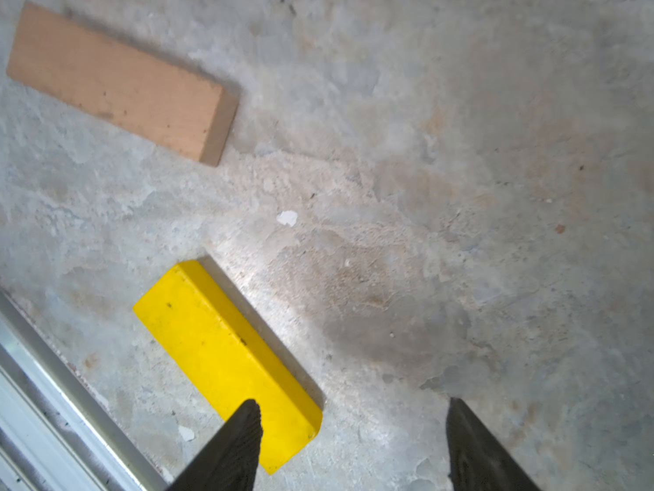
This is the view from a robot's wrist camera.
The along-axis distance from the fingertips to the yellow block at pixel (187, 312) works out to 3.6 cm.
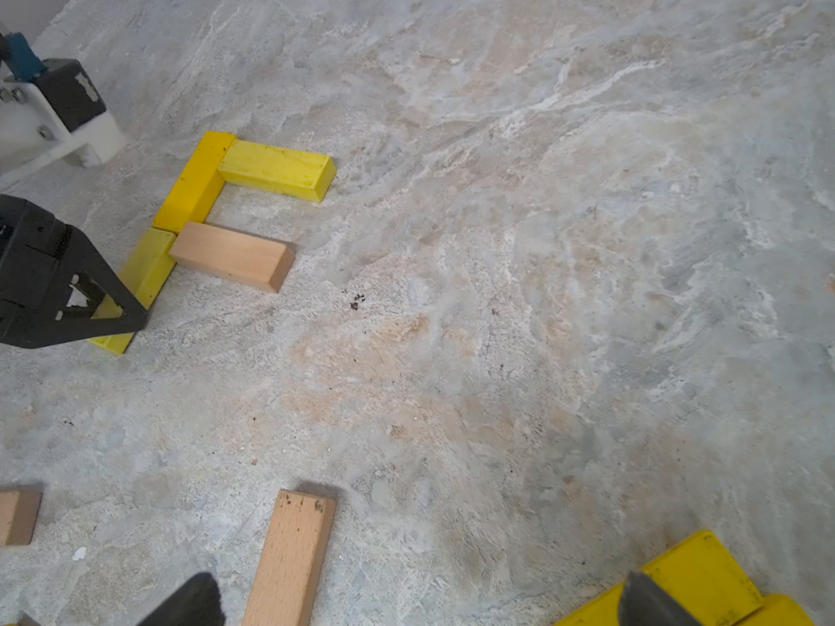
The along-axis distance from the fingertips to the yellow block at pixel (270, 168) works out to 27.5 cm.
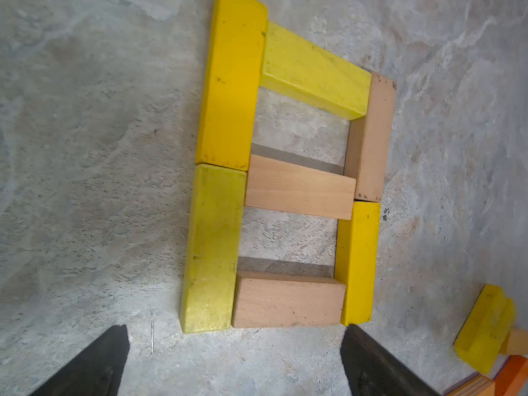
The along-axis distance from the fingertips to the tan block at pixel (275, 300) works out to 3.9 cm.
